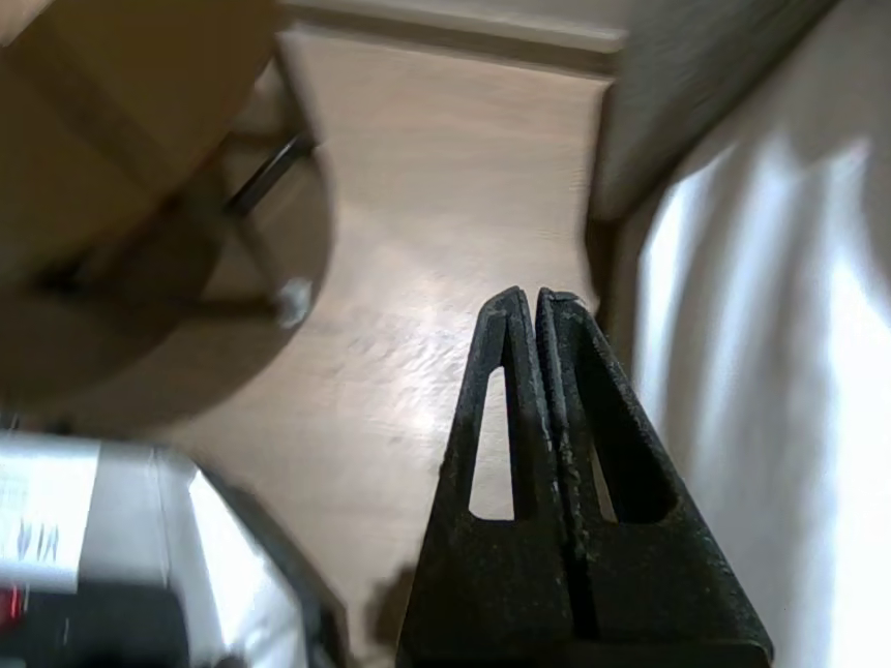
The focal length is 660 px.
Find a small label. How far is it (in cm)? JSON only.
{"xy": [27, 484], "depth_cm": 52.3}
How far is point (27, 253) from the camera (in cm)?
31.8
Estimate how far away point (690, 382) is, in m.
0.375
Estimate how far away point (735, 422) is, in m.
0.314
